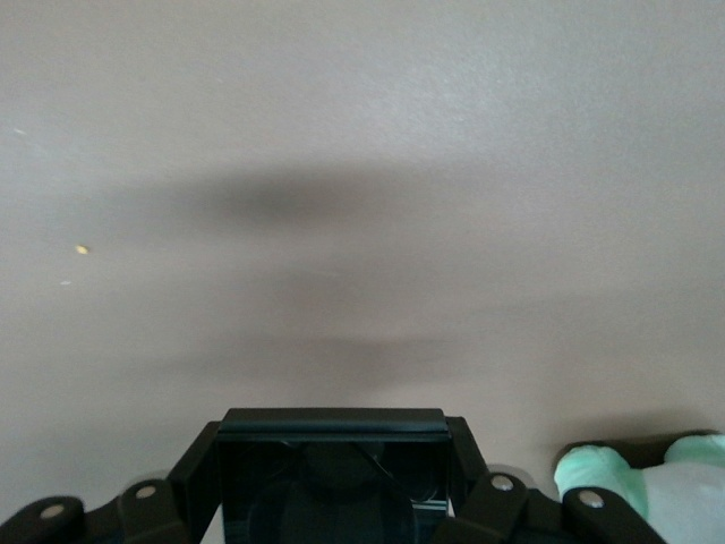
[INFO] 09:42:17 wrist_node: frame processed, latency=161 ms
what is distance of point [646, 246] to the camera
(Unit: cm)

22 cm

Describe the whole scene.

A smooth, greyish surface with soft shadows fills most of the view, with a few tiny specks on its left side. Black mechanical parts with round metal fasteners and a dark glossy panel run along the bottom edge. A pale green and white item that looks soft is partly visible at the lower right.

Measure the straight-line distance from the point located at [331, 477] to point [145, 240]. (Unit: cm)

16 cm

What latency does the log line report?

161 ms

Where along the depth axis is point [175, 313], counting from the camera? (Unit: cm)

24 cm

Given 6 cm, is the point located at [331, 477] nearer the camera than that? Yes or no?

no

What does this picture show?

It shows a plain greyish surface seen from a wrist or gripper camera, with black gripper parts along the bottom and a mint-green and white soft-looking item in the lower right corner.

